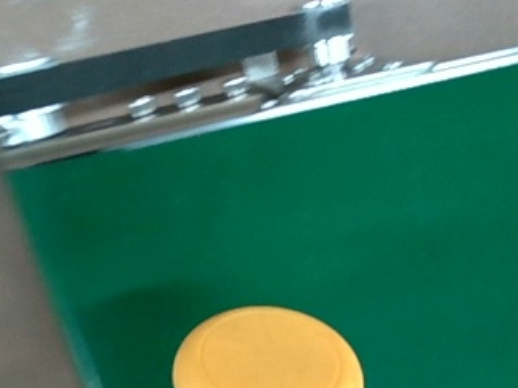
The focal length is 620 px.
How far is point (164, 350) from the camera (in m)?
0.203
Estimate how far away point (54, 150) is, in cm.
17.8
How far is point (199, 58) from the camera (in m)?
0.191
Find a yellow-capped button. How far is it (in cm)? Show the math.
Location: (269, 379)
Opposite edges: (173, 378), (363, 378)
Apparent size = 363 − 173 = 190 px
Actual size ≈ 3.8 cm
Depth = focal length × actual size ÷ apparent size = 620 × 3.8 ÷ 190 = 12.4 cm
